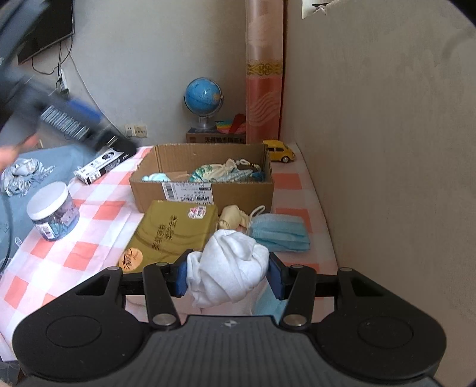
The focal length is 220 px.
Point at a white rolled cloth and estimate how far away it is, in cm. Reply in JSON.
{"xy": [232, 266], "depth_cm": 11.0}
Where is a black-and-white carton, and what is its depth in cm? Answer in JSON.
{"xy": [101, 163], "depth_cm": 50.0}
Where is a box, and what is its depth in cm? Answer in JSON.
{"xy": [205, 187], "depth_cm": 33.2}
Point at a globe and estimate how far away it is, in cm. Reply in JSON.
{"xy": [203, 97], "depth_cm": 106.2}
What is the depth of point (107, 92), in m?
1.219
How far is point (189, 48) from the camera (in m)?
1.053
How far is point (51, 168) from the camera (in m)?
0.720
